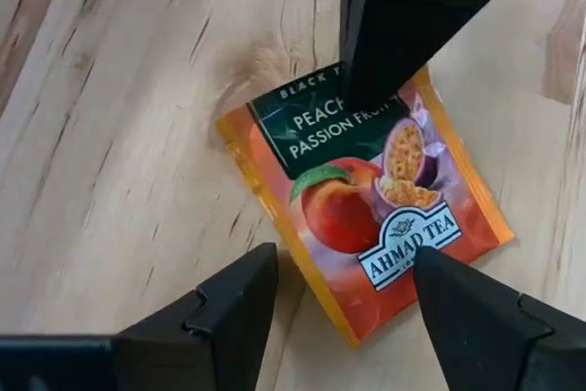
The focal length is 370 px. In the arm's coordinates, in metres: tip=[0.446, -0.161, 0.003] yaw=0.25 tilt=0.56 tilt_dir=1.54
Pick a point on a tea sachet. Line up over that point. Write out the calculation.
Tea sachet: pixel (367, 203)
Where the gripper would land: (352, 264)
Error right in the image ≈ 0.001 m
Error up in the image ≈ 0.016 m
Image right, in the arm's axes = (cos(yaw), sin(yaw)) = (cos(0.25), sin(0.25)) = (0.969, 0.247)
Image up, in the arm's axes = (-sin(yaw), cos(yaw)) = (-0.247, 0.969)
Move = error right × image right + error up × image up = 0.001 × (0.969, 0.247) + 0.016 × (-0.247, 0.969) = (-0.003, 0.016) m
New position = tip + move = (0.446, -0.161) + (-0.003, 0.016) = (0.443, -0.145) m
Length of the move = √((-0.003)² + 0.016²) = 0.016 m
Lined up to begin with (within 0.02 m)? 0.016 < 0.02, so yes
